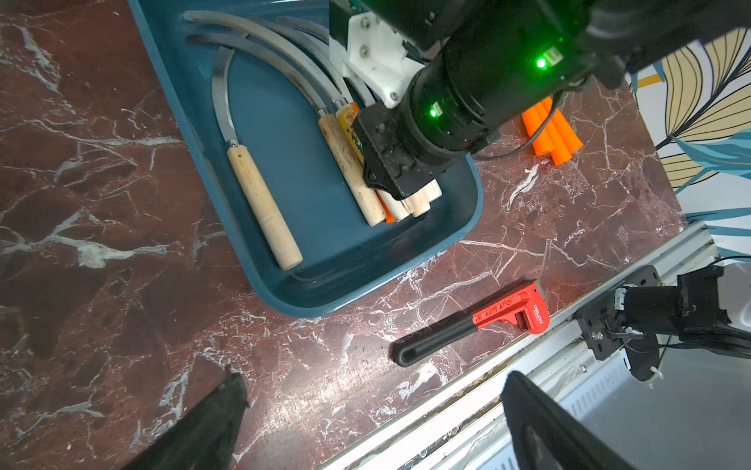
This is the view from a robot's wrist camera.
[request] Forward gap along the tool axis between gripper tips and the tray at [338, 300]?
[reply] About 4.3 inches along the axis.
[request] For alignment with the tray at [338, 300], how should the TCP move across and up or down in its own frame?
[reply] You'd move 1.2 inches to the left and 2.3 inches down.
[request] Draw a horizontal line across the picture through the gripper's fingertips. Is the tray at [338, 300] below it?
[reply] No.
